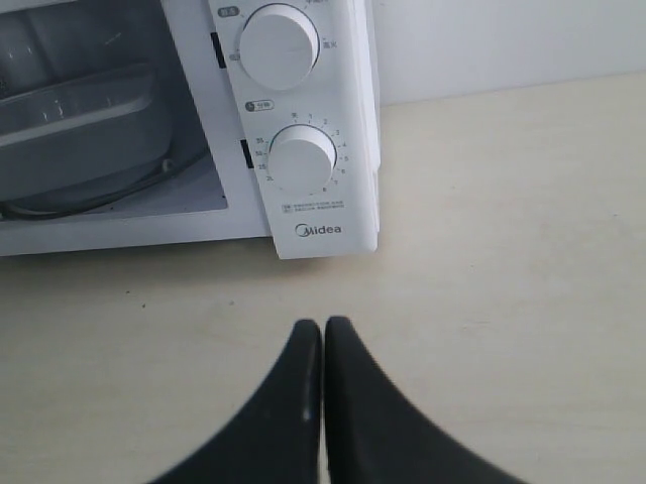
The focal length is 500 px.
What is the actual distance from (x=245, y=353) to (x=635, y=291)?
27.1cm

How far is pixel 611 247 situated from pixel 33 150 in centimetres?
48.7

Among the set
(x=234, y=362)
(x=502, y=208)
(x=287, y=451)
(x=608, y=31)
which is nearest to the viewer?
(x=287, y=451)

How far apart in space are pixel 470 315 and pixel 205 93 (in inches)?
9.26

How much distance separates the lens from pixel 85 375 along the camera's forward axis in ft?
1.169

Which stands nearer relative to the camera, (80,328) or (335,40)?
(335,40)

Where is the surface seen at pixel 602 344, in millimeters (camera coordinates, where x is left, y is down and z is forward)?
(-175, 77, 313)

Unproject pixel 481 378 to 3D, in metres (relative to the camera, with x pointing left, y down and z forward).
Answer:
(-0.098, 0.097, 0.306)

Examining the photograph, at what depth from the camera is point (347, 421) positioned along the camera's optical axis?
0.252 feet

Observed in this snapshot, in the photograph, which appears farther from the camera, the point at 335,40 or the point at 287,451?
the point at 335,40

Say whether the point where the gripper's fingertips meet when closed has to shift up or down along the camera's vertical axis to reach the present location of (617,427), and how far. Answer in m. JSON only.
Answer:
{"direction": "down", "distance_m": 0.079}

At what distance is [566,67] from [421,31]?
7.20 inches

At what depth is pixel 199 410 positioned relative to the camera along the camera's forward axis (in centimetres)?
31.8

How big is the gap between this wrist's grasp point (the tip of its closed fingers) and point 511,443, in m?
0.203

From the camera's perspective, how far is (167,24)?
12.58 inches

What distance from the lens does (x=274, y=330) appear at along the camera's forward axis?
36.5 centimetres

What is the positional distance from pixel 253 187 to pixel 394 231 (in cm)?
14.0

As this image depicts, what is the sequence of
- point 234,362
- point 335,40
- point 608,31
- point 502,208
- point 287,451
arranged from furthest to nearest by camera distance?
point 608,31 → point 502,208 → point 234,362 → point 335,40 → point 287,451

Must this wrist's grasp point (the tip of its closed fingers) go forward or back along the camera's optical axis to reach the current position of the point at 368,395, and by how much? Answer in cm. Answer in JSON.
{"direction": "back", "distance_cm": 3.9}

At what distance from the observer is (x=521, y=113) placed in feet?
1.928

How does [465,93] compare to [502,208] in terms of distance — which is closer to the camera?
[502,208]

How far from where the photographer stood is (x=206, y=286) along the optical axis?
0.417 metres

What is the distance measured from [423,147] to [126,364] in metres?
0.372

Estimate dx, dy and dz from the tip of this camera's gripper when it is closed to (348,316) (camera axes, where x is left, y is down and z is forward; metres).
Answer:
(-0.021, 0.039, 0.246)

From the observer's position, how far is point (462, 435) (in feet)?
0.914

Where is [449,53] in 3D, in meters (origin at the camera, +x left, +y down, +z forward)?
(-0.155, -0.201, 0.605)

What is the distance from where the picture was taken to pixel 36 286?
454 mm
